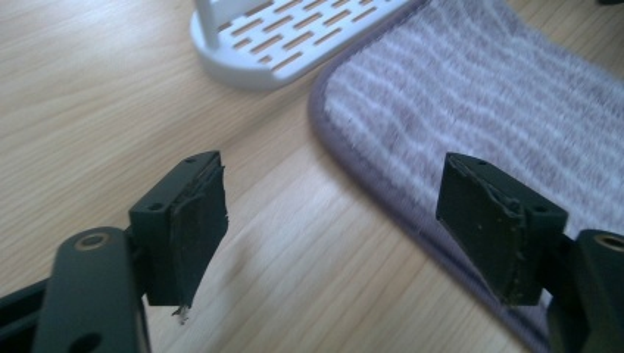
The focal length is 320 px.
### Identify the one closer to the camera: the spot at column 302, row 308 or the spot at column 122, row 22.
spot at column 302, row 308

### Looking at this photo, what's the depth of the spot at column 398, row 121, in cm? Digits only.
14.4

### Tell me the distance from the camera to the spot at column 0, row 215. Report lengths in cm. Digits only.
13.1

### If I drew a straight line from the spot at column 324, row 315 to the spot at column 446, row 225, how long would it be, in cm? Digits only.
5.7

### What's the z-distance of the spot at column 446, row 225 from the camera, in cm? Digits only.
10.4

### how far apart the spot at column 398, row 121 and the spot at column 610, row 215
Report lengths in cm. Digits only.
9.8

